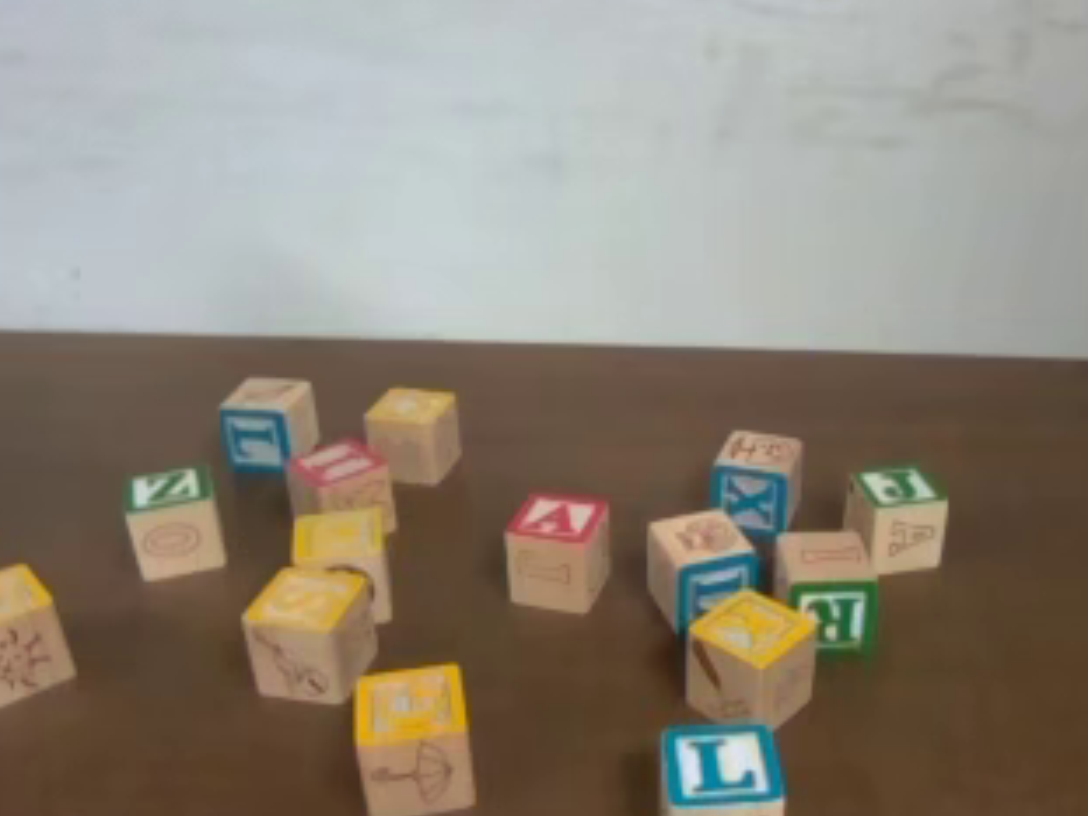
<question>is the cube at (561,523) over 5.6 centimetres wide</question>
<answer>Nope.</answer>
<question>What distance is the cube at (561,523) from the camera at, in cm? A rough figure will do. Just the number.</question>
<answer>42</answer>
